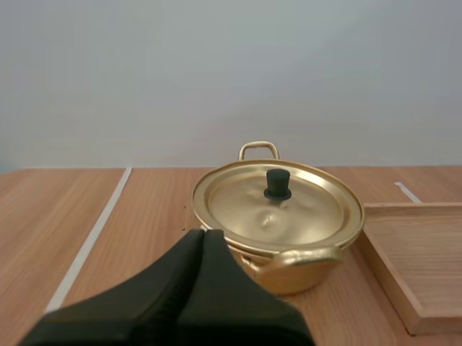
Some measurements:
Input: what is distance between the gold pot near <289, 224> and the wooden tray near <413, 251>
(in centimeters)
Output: The actual distance between the gold pot near <289, 224> and the wooden tray near <413, 251> is close to 17 cm.
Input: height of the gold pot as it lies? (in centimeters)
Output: The gold pot stands 10 cm high.
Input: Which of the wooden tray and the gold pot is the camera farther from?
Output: Of the wooden tray and the gold pot, the more distant from the viewpoint is the wooden tray.
